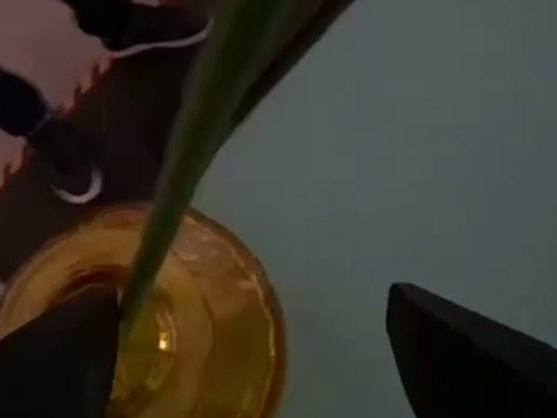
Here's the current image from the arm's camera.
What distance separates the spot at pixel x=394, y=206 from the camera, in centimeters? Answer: 19.5 centimeters
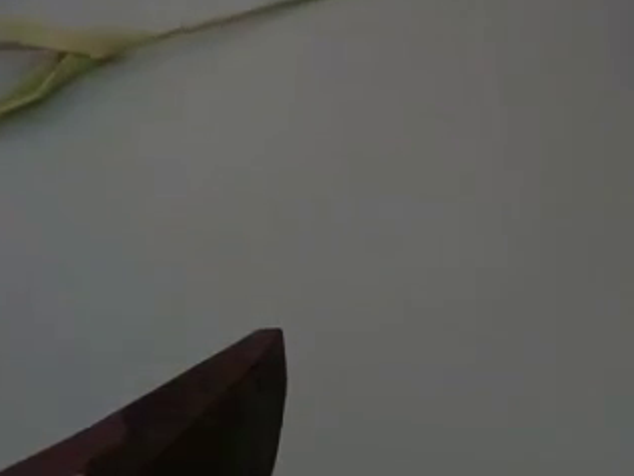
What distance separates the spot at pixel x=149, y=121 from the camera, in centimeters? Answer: 40.3 centimeters
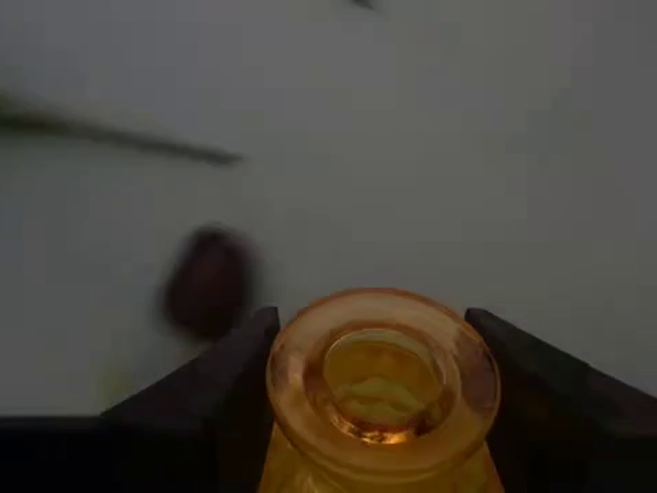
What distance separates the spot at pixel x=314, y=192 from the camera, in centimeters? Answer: 19.9 centimeters
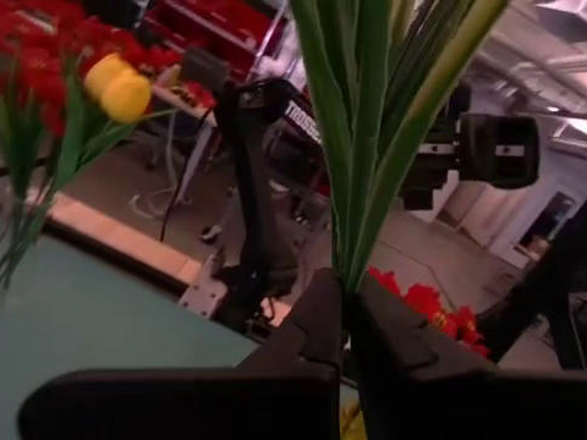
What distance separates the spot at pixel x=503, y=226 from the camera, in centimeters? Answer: 441.9 centimeters
